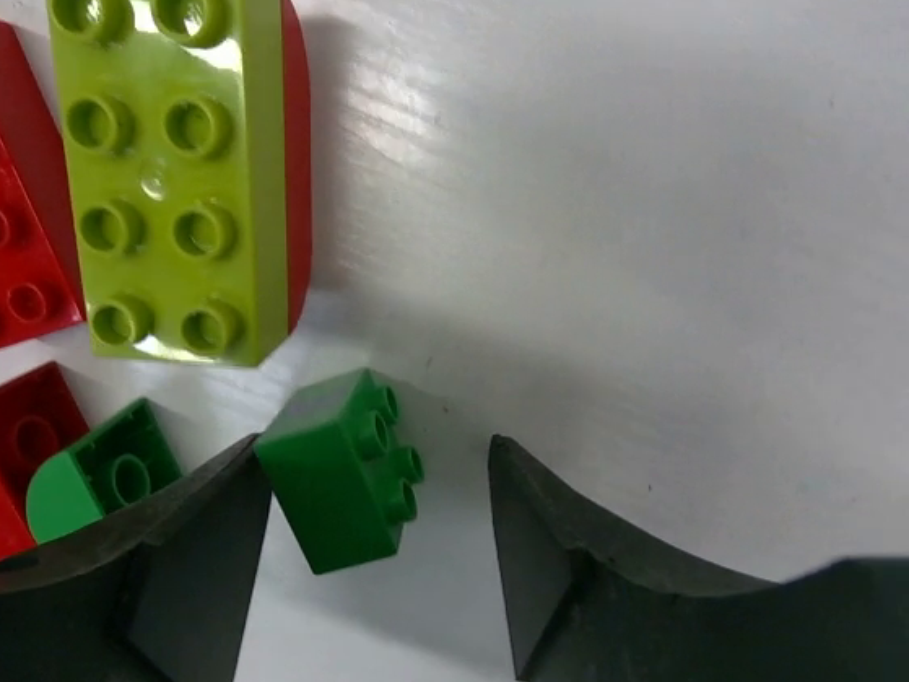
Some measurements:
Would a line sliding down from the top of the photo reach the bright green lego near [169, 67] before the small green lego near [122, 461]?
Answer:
Yes.
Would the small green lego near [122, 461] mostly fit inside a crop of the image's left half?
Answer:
Yes.
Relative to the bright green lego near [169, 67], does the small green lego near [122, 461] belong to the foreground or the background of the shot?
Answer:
The background.
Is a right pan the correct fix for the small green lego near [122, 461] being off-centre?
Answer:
No.
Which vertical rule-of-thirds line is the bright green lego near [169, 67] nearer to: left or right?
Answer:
Left.
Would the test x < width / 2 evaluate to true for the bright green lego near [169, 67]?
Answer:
Yes.
